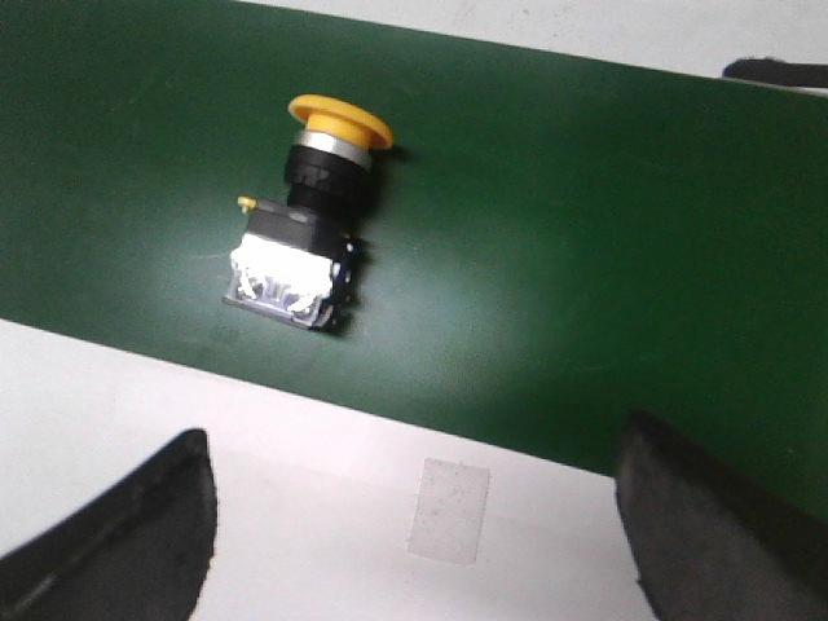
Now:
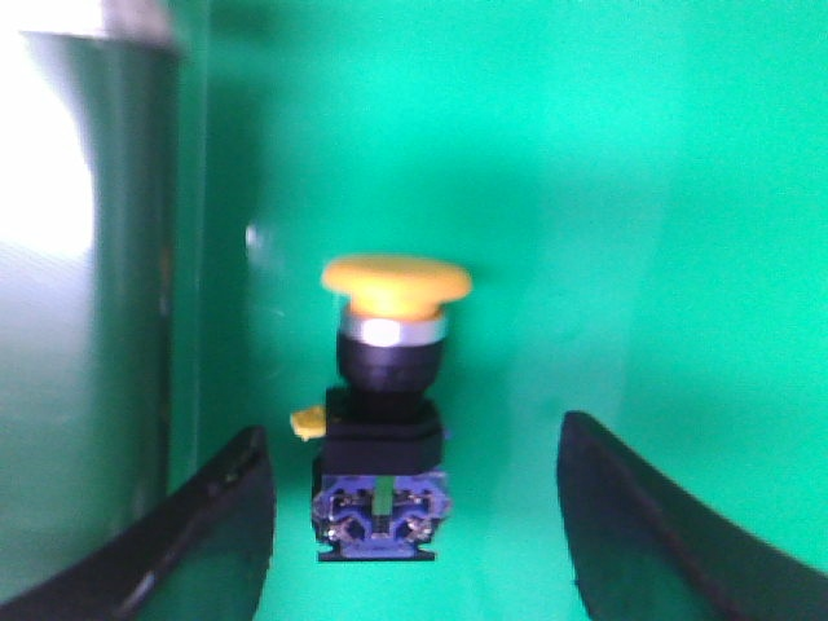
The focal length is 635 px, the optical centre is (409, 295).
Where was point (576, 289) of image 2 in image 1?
out of view
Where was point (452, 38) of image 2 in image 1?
out of view
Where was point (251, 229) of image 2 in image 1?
out of view
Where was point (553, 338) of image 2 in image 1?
out of view
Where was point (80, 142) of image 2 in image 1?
out of view
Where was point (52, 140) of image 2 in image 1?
out of view
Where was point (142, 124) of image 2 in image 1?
out of view
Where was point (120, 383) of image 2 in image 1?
out of view
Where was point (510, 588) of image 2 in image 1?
out of view
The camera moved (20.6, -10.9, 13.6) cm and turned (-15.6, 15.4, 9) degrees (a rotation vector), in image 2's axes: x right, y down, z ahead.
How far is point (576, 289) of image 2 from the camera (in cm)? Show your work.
Match in image 1: out of view, so can't triangulate
Depth ≈ 20.2 cm
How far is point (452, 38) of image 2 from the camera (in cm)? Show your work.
Match in image 1: out of view, so can't triangulate
Depth ≈ 18.6 cm
